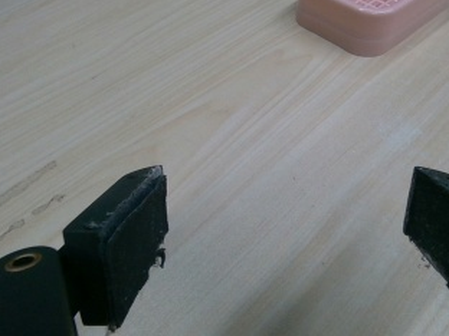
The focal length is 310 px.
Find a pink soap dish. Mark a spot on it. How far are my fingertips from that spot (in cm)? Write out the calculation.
Where the fingertips would meet: at (285, 184), depth ≈ 11.4 cm
Pink soap dish: at (363, 20), depth ≈ 21.6 cm
Forward = object depth - fingertip depth = 21.6 - 11.4 = 10.2 cm
Right of the fingertips ≈ 6.3 cm
Down from the fingertips ≈ -10.7 cm
Distance = sqrt(forward^2 + right^2 + down^2) = sqrt(10.2^2 + 6.3^2 + (-10.7)^2) = 16.1 cm
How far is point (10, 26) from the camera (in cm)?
28.3
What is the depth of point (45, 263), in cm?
6.1
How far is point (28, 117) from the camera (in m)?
0.219
